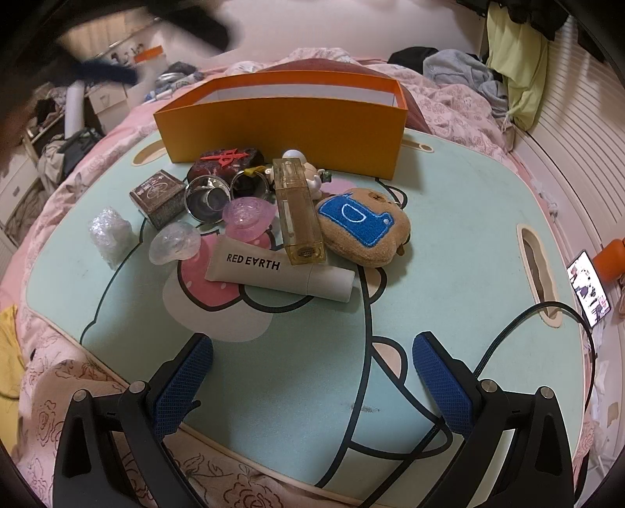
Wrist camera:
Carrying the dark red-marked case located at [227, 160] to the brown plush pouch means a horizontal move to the right in the frame.
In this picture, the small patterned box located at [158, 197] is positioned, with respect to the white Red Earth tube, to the left.
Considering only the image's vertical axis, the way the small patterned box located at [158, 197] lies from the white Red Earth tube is up.
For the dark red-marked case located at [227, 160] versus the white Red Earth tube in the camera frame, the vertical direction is up.
